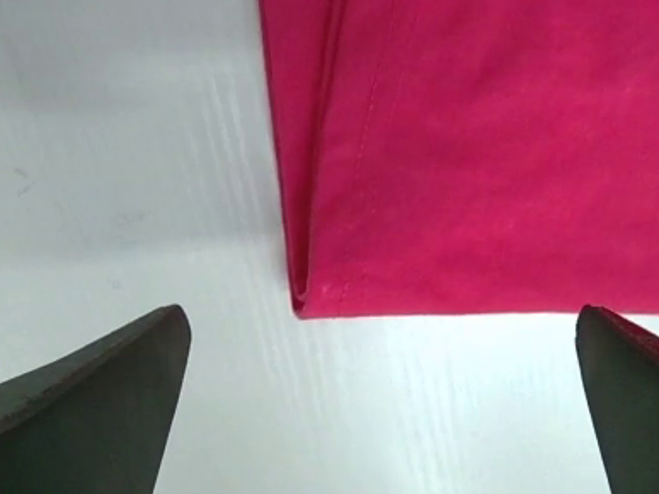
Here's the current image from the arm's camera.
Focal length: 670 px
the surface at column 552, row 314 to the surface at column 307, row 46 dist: 0.13m
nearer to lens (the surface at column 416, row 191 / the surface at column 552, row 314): the surface at column 416, row 191
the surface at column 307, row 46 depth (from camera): 0.18m
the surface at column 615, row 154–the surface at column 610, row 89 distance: 0.02m
